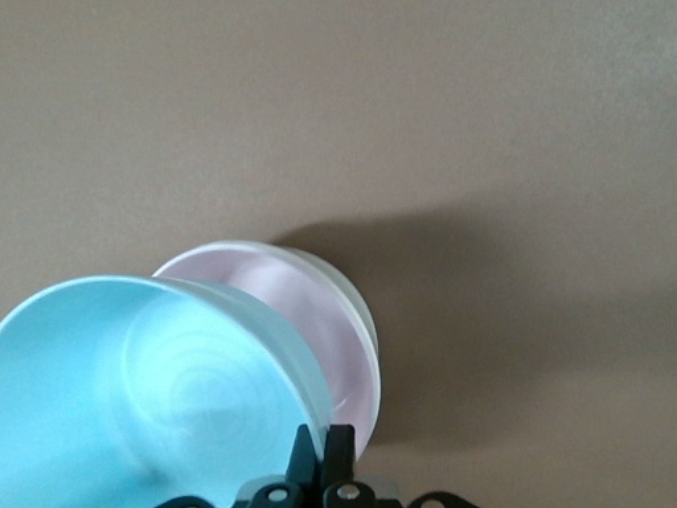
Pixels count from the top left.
Query: Depth of the spot at pixel 40,73 from the viewer? (in inches) Roughly is fine.
Result: Somewhere near 11 inches.
Query: Depth of the spot at pixel 595,40 from the viewer? (in inches) Roughly is fine.
Result: Somewhere near 8 inches.
Query: Depth of the spot at pixel 85,211 from the viewer? (in inches) Roughly is fine.
Result: Somewhere near 11 inches.
Query: Depth of the spot at pixel 447,172 from the viewer? (in inches) Roughly is fine.
Result: Somewhere near 9 inches.
Query: Depth of the spot at pixel 164,450 from the viewer? (in inches) Roughly is fine.
Result: Somewhere near 7 inches.
